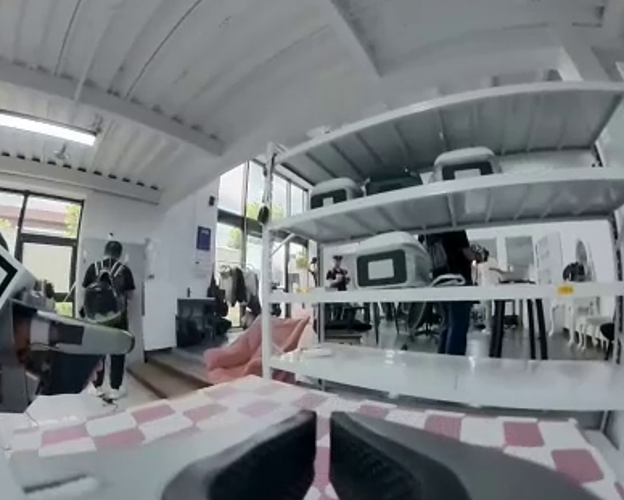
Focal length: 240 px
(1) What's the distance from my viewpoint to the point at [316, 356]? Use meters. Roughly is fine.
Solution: 1.33 m
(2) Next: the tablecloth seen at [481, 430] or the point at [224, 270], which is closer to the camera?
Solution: the tablecloth seen at [481, 430]
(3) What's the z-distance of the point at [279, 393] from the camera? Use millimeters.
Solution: 534 mm
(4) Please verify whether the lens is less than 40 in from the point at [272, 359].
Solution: no
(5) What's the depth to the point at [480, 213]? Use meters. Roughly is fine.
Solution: 1.16 m
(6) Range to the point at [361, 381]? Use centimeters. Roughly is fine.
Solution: 94 cm
